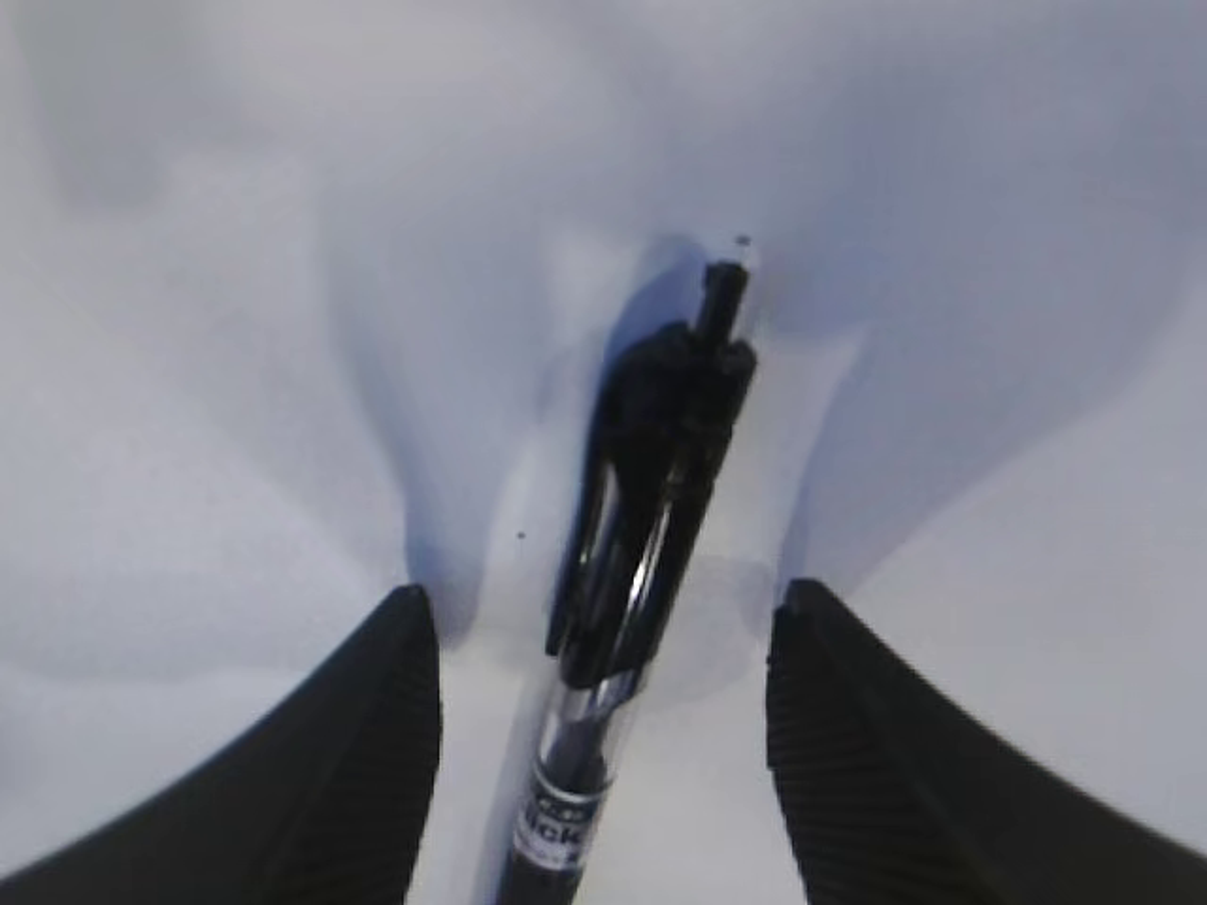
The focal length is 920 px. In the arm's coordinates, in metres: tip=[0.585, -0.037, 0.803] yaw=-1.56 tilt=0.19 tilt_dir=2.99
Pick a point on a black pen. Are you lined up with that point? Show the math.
Black pen: pixel (634, 566)
Where the gripper would land: (599, 610)
Gap right in the image ≈ 0.005 m
Gap up in the image ≈ 0.011 m
Image right, in the arm's axes = (cos(yaw), sin(yaw)) = (cos(-1.56), sin(-1.56)) = (0.011, -1.000)
Image up, in the arm's axes = (-sin(yaw), cos(yaw)) = (1.000, 0.011)
Move = gap right × image right + gap up × image up = 0.005 × (0.011, -1.000) + 0.011 × (1.000, 0.011) = (0.011, -0.005) m
New position = tip + move = (0.585, -0.037) + (0.011, -0.005) = (0.596, -0.042) m
Distance to move = √(0.011² + (-0.005)²) = 0.012 m
Lined up (within 0.02 m)? 0.012 < 0.02, so yes
